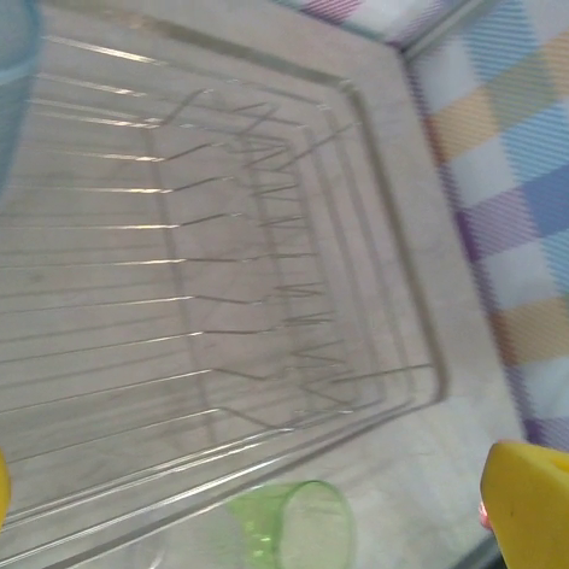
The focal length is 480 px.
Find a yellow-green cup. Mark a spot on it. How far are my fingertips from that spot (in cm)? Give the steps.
Where the fingertips would meet: at (244, 470), depth ≈ 9.3 cm
Yellow-green cup: at (297, 524), depth ≈ 33.3 cm
Ahead = object depth - fingertip depth = 33.3 - 9.3 = 24.0 cm
Right of the fingertips ≈ 3.9 cm
Down from the fingertips ≈ 13.1 cm
Distance = √(ahead² + right² + down²) = √(24.0² + 3.9² + 13.1²) = 27.6 cm
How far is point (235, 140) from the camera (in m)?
0.50
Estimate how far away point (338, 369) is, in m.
0.49
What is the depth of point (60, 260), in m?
0.35
